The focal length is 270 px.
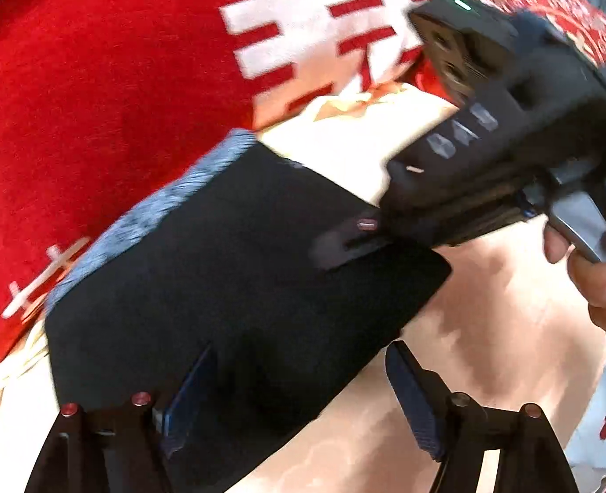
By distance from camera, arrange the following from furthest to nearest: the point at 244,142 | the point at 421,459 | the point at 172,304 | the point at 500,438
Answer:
the point at 244,142 > the point at 172,304 > the point at 421,459 > the point at 500,438

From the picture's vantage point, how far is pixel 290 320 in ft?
0.530

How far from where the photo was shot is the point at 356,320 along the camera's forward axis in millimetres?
161

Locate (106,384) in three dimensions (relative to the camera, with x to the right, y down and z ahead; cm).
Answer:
(-13.9, 9.4, 13.6)

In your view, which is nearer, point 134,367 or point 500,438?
point 500,438

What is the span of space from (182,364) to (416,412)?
0.135m

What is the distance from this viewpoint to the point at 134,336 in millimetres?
152

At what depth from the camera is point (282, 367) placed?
0.149 m

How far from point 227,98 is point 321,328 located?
7.50 inches

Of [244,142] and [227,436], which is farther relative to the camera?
[244,142]

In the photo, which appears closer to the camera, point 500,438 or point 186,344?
point 500,438

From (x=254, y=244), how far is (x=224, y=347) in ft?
0.232

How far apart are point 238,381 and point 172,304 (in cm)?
6.7

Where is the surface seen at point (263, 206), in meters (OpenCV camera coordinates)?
(-0.029, -0.029, 0.196)

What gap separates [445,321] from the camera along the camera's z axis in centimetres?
15.7

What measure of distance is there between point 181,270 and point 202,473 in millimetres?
136

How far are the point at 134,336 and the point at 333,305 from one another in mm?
137

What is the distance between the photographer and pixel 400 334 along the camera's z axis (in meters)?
0.158

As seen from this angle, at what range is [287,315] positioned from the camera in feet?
0.535

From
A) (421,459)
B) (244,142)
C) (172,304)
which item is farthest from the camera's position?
(244,142)

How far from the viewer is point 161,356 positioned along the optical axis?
0.483 feet

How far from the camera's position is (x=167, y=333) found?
0.155 meters

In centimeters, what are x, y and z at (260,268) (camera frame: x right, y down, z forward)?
(-2.8, 1.4, 17.6)
